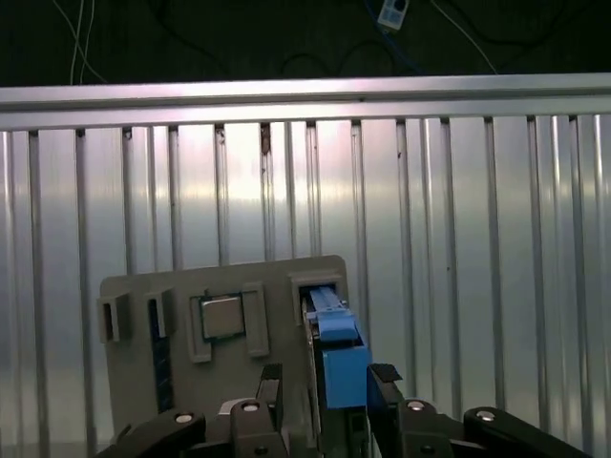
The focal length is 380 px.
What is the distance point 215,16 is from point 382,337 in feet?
3.87

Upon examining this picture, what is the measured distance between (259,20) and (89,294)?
3.629ft

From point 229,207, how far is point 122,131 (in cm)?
11.5

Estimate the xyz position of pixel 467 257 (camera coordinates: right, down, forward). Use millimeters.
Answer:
(146, 21, 336)

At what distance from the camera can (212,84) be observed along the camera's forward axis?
1.075ft

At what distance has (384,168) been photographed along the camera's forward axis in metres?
0.34

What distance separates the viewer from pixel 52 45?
3.778 ft

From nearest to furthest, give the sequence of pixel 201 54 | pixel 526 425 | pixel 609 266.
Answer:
pixel 526 425, pixel 609 266, pixel 201 54

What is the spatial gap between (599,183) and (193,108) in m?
0.37

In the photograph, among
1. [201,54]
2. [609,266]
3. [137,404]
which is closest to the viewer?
[137,404]

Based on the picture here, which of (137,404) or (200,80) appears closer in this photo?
(137,404)

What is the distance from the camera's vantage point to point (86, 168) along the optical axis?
0.33 m

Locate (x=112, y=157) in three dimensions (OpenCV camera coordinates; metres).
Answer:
(-0.165, -0.065, 0.325)

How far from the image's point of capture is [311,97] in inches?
13.18

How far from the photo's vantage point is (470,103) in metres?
0.34

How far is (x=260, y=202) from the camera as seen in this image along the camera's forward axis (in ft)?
1.08

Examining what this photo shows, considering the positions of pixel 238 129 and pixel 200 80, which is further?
pixel 200 80

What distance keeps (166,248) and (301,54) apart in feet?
3.37

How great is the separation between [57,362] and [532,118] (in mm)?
472

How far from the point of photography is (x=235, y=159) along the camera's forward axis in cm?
32.9

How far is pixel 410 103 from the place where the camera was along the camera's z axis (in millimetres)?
335

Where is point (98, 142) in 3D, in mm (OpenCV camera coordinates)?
(-177, -78, 325)

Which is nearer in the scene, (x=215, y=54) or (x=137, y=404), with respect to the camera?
(x=137, y=404)
